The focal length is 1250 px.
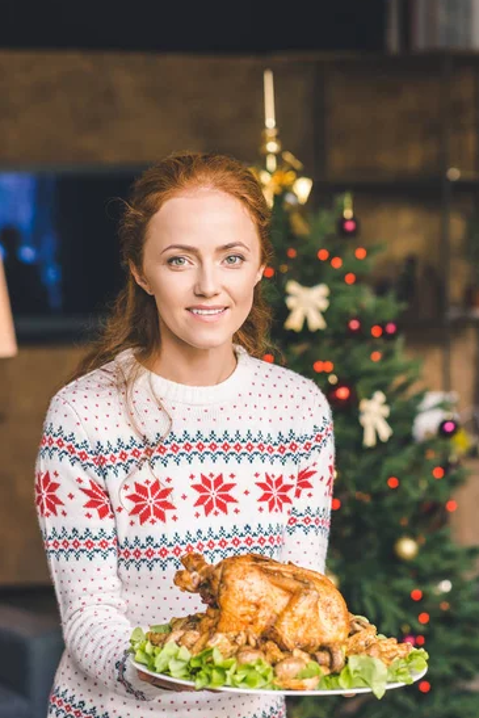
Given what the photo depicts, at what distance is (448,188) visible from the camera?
228 inches

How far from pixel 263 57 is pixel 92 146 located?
0.96 meters

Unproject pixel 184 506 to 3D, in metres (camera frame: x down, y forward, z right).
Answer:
(0.18, 1.53, -0.07)

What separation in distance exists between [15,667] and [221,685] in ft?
7.40

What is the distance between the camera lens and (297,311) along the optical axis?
3361 millimetres

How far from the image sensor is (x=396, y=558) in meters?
3.54

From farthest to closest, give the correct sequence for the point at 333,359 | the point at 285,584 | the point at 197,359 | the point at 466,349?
the point at 466,349, the point at 333,359, the point at 197,359, the point at 285,584

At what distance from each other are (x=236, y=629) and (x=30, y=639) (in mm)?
2115

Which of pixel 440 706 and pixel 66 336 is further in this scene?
pixel 66 336

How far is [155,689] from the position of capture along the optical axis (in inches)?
55.6

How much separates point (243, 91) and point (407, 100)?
2.73 feet

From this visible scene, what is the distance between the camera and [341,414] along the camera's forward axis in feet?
11.2

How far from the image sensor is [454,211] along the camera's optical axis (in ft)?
20.2

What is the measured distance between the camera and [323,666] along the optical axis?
1283mm

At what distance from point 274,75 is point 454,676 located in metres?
3.59

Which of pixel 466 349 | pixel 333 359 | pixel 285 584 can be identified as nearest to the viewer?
pixel 285 584

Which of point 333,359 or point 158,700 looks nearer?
point 158,700

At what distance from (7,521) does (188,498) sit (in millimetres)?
4939

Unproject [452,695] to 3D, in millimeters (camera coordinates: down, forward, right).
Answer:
(977, 3650, 618)

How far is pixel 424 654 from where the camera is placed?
4.43ft

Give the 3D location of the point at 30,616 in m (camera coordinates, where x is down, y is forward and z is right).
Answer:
(0.71, 3.47, -0.58)

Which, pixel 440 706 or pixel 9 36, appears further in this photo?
pixel 9 36

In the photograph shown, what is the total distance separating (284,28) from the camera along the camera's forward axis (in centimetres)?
659
